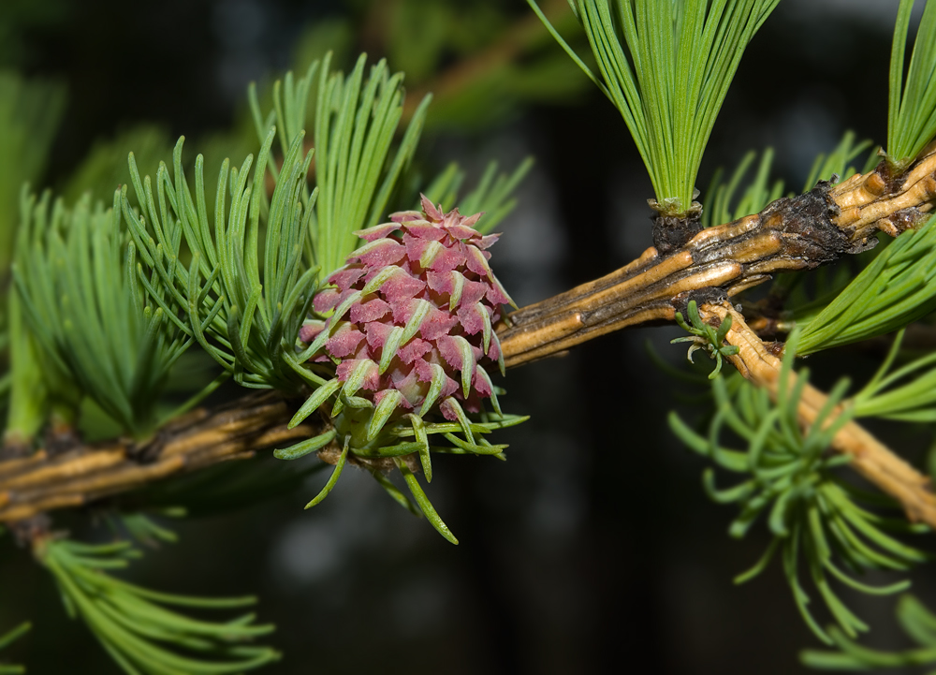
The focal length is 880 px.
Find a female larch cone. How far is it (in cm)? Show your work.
Position in the image: (412, 319)
Edges: (372, 437), (440, 207)
Apparent size = √((440 − 372)² + (437 − 207)²) = 240 px
Real size ≈ 1.9 cm
Depth = focal length × real size / apparent size = 880 × 1.9 / 240 = 7.0 cm
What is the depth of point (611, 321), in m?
0.08
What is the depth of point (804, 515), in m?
0.08
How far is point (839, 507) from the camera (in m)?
0.08
